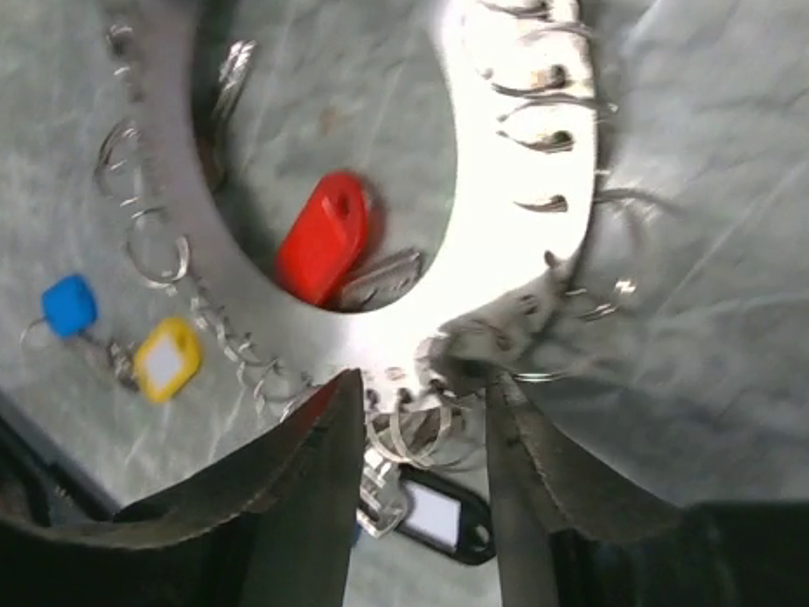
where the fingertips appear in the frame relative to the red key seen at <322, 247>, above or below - Below.
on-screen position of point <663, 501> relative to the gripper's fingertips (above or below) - Below.
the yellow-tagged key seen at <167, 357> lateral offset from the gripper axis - Left: 97 millimeters.
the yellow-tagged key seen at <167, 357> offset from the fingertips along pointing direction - 62 millimeters.
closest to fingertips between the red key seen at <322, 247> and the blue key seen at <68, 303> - The red key.
